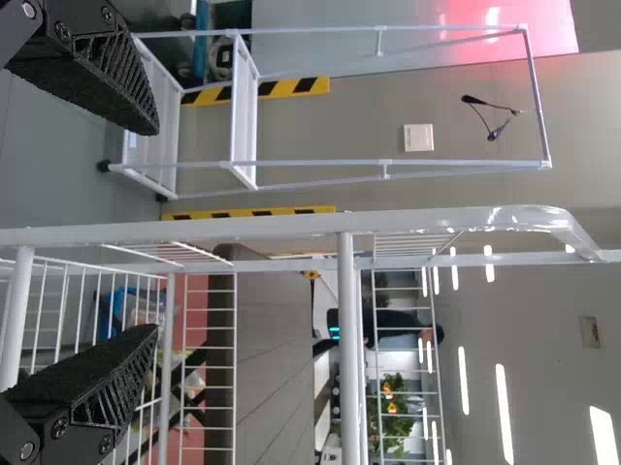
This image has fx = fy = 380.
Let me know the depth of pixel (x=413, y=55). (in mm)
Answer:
Approx. 1724 millimetres.
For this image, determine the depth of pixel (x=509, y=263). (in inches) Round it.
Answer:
Approx. 20 inches.
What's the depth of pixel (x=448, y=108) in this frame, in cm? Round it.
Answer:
Approx. 161 centimetres.
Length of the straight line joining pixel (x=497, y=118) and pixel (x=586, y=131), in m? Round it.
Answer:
Approx. 0.33 metres.
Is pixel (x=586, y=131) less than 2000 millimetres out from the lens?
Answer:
Yes.
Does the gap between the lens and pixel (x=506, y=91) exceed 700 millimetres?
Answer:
Yes.
